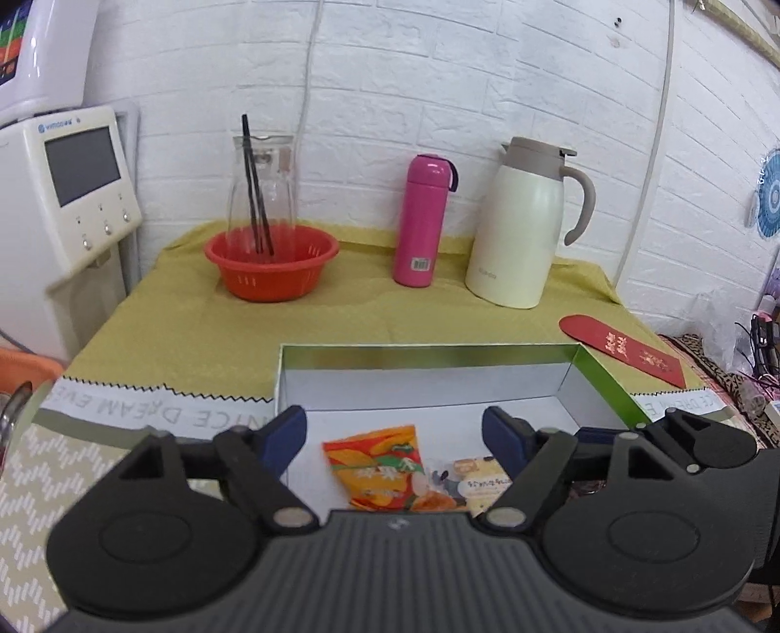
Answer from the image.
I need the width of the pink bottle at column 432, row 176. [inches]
2.5 in
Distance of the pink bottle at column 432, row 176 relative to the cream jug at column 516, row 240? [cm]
15.3 cm
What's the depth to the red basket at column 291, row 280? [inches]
16.9 in
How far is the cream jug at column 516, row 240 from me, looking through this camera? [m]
0.506 m
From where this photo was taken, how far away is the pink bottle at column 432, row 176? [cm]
48.2 cm
